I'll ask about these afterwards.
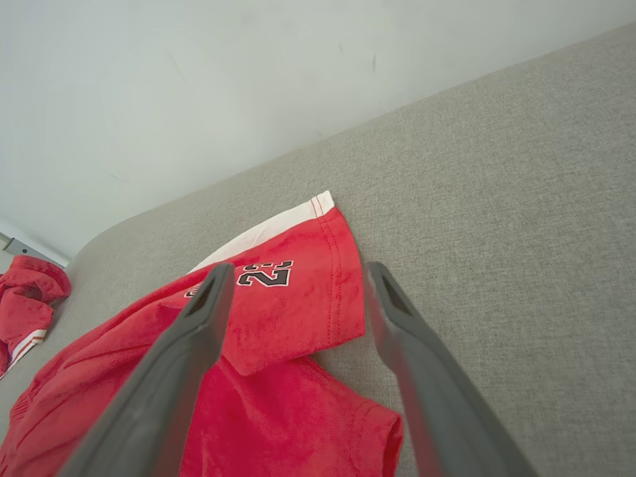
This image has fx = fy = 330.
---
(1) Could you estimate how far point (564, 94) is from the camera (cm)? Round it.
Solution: Approximately 23 cm.
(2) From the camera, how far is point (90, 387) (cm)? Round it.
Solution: It's 19 cm away.
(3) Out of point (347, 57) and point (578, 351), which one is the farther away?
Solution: That would be point (347, 57).
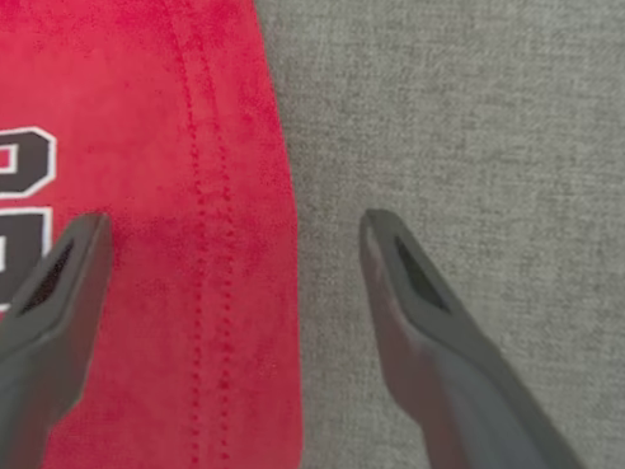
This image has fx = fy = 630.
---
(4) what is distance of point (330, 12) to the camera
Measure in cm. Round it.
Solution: It's roughly 13 cm from the lens.
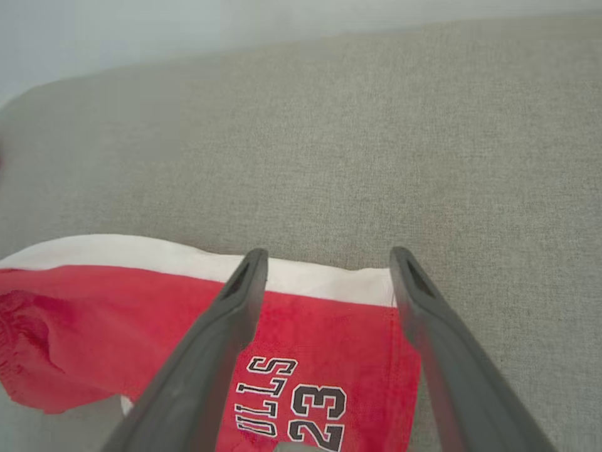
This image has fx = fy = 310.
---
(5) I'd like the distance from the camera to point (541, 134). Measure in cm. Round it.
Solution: The depth is 20 cm.
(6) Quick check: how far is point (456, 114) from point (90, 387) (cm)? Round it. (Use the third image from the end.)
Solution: 34 cm
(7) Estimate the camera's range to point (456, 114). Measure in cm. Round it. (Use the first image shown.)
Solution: Close to 28 cm.
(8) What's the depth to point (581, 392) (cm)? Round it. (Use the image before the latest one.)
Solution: Looks like 13 cm.
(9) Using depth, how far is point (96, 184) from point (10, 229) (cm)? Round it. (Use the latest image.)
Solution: Estimated: 12 cm.
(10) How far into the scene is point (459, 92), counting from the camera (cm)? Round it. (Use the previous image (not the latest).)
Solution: Estimated at 13 cm.
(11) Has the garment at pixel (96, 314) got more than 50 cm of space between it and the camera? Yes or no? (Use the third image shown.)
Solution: no
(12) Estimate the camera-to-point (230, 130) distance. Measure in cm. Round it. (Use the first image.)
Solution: Somewhere near 55 cm.
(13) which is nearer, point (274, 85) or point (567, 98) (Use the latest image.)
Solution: It looks like point (567, 98) is nearer.
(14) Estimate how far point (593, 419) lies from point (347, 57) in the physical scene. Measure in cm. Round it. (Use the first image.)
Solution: approx 45 cm
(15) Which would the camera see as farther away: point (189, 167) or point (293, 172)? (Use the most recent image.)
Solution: Point (189, 167) is more distant.
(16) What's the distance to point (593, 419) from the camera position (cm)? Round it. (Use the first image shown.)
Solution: 12 cm or so.
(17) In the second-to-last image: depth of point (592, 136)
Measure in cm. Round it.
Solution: 12 cm from the camera.
